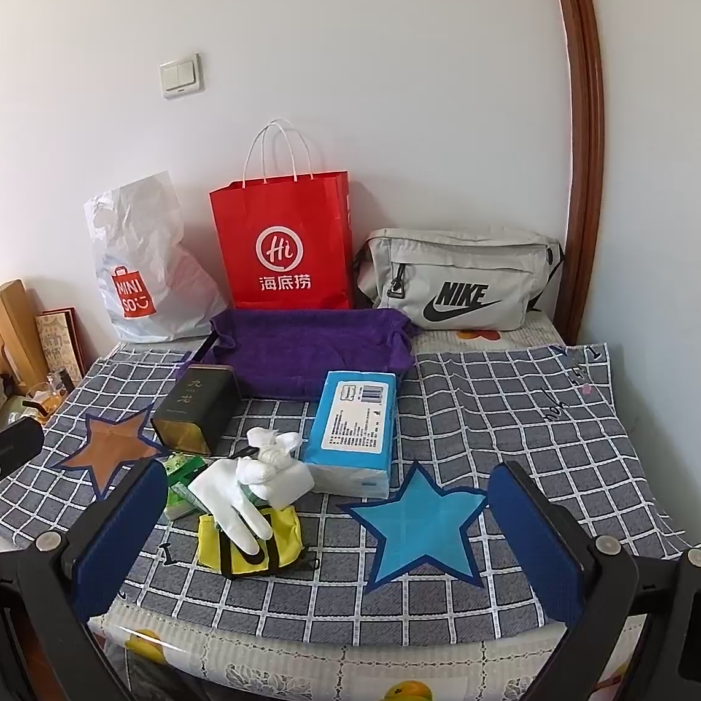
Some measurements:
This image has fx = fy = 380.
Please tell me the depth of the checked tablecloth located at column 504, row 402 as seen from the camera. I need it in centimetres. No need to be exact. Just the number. 50
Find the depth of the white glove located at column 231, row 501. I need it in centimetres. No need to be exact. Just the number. 35
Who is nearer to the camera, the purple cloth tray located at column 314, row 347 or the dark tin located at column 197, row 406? dark tin
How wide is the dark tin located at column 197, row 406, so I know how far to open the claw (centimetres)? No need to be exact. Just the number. 9
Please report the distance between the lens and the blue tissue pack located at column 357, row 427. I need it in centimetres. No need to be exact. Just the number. 41
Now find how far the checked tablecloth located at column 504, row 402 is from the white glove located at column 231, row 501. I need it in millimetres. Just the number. 389
